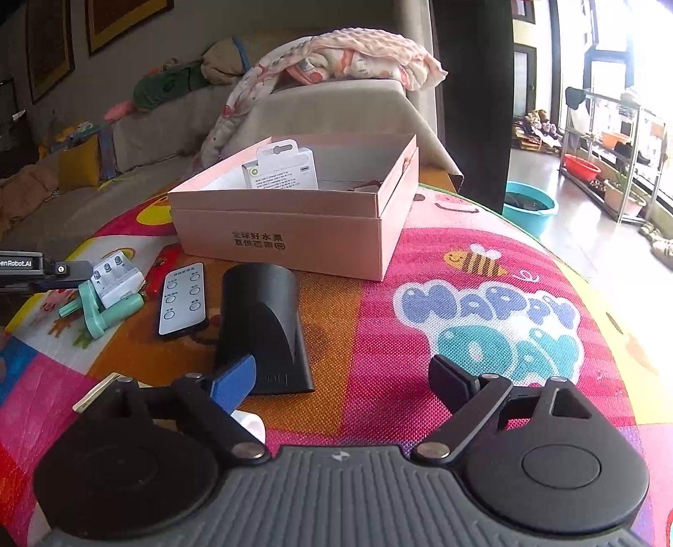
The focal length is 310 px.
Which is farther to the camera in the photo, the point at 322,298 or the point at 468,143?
the point at 468,143

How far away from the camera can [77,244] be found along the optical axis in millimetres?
710

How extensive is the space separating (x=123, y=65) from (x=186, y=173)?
3.871ft

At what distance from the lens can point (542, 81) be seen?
7.813 feet

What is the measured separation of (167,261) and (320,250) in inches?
6.10

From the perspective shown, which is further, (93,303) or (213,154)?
(213,154)

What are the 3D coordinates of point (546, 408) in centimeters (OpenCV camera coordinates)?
(5.4, 3.3, 6.5)

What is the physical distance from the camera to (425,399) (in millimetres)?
147

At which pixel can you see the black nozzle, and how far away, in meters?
(263, 324), 0.156 meters

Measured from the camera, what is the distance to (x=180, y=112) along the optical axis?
1017 millimetres

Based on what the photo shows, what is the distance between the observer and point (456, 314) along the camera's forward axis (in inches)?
7.52

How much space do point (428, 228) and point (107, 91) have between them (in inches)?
75.59

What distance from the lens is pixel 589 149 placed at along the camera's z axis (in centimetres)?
179.2

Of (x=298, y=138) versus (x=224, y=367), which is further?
(x=298, y=138)

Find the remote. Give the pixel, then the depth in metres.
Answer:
(184, 300), 0.218 metres

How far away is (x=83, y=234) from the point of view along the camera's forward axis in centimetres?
68.7

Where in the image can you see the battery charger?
(115, 277)

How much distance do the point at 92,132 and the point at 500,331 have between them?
1856 mm

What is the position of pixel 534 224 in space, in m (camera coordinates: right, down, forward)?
(0.815, -0.251, 1.124)

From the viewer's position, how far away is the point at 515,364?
15.5cm

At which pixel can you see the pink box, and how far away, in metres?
(295, 229), 0.220 metres
